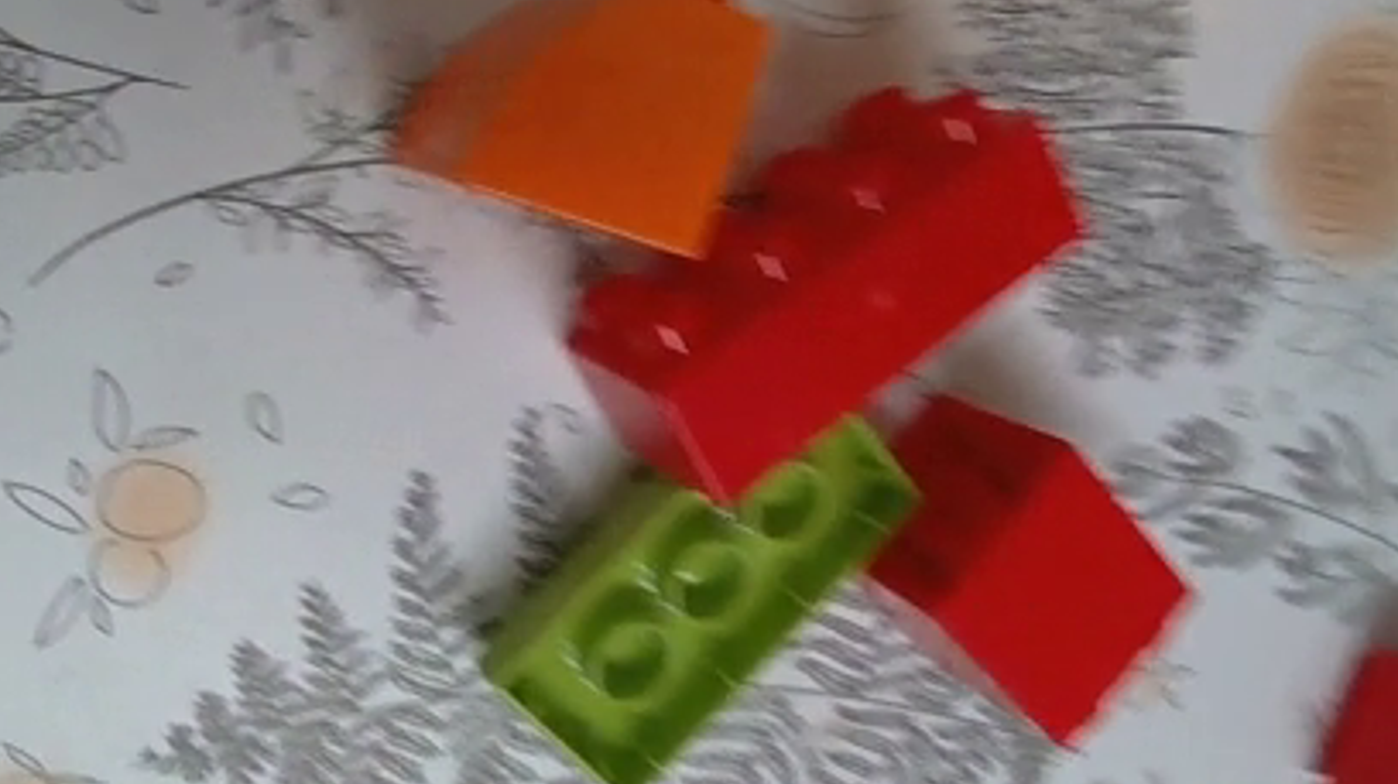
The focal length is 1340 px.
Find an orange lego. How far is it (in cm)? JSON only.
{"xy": [597, 100], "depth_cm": 14.9}
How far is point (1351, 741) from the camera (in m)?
0.258
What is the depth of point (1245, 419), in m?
0.239
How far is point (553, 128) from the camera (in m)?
0.148
